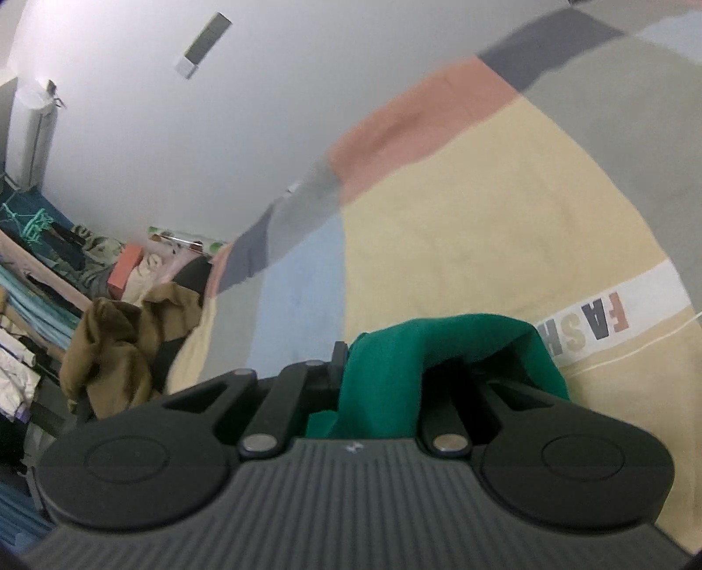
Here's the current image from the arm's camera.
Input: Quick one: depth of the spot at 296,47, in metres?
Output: Around 1.050 metres
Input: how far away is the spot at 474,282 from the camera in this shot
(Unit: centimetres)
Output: Around 19.6 centimetres
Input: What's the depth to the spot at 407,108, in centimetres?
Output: Around 36.0 centimetres
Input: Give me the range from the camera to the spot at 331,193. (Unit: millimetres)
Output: Around 417 millimetres
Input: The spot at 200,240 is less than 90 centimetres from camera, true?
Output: No
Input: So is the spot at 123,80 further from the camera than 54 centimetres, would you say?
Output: Yes
